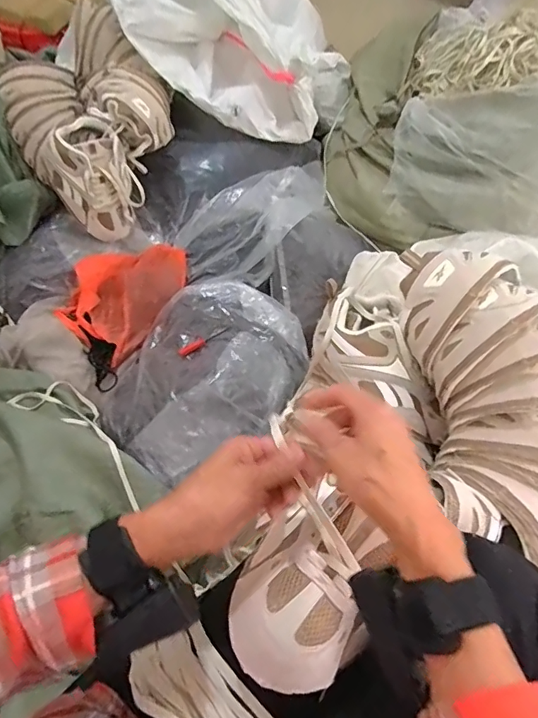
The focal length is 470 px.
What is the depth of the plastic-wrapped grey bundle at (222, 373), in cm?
79.6
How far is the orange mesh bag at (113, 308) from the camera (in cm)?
91.1
